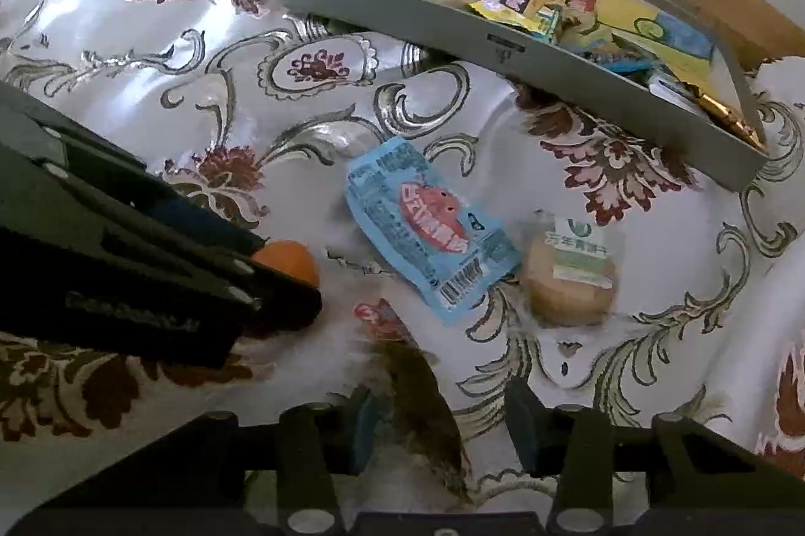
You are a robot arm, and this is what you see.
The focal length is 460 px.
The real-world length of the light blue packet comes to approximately 9 cm.
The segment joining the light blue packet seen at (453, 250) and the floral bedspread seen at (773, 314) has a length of 16 cm.
